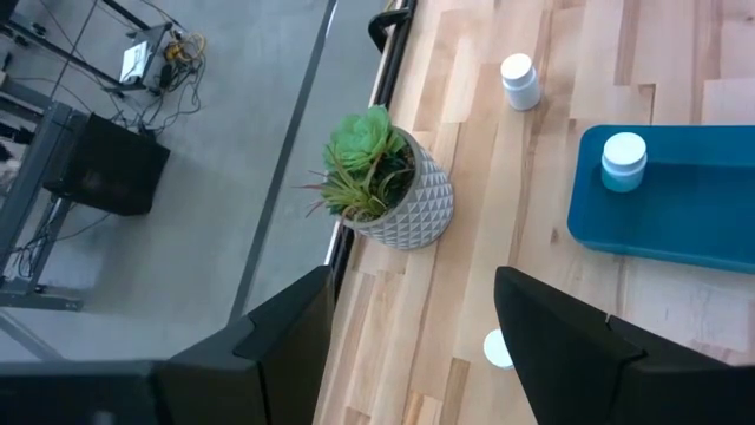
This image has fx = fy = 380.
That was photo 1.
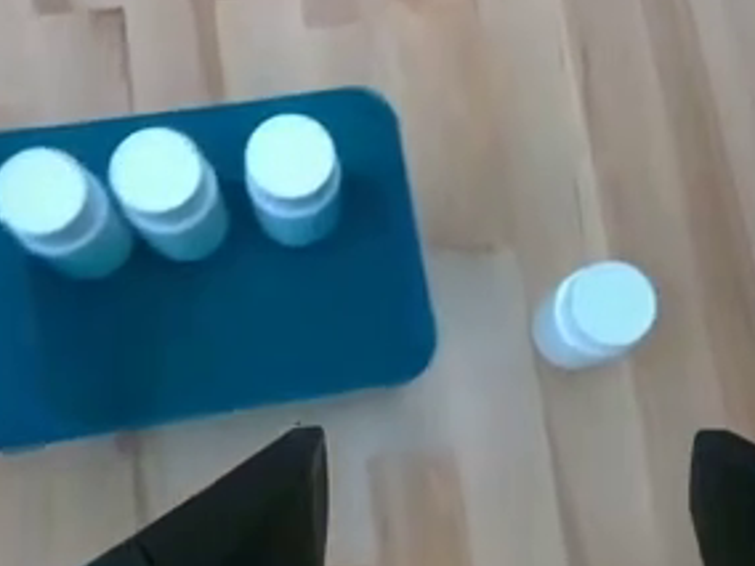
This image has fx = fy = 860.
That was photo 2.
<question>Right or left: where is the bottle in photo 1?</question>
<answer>right</answer>
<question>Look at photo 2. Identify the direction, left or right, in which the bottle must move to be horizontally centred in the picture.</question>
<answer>right</answer>
